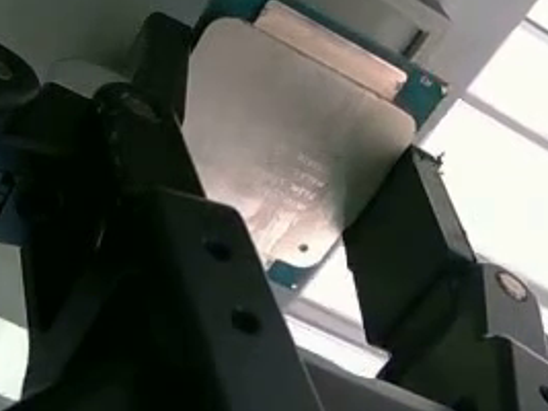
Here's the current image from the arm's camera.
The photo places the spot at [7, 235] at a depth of 0.104 m.
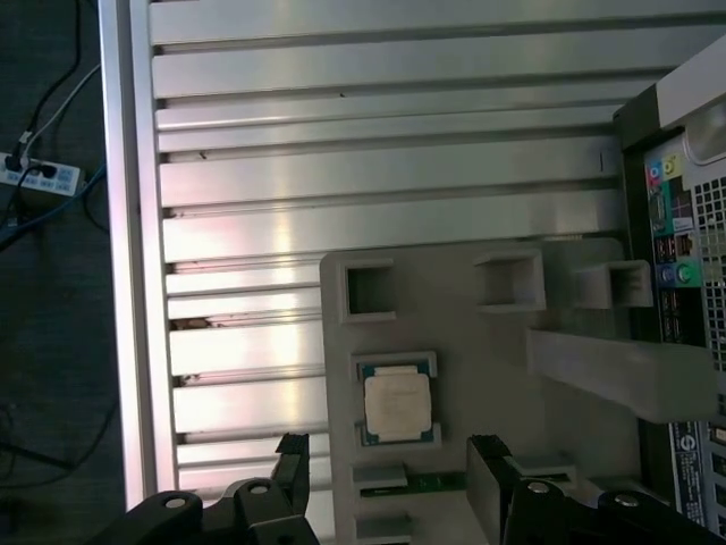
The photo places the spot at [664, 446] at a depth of 0.304 m.
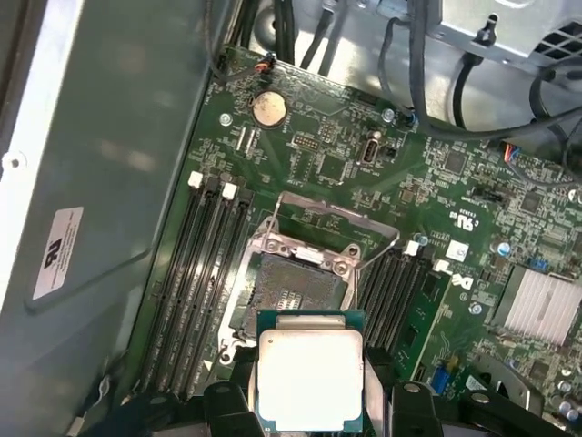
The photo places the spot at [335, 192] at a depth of 0.231 m.
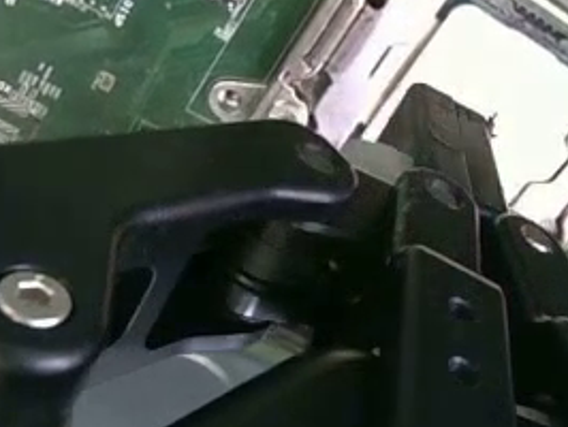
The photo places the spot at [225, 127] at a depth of 0.109 m.
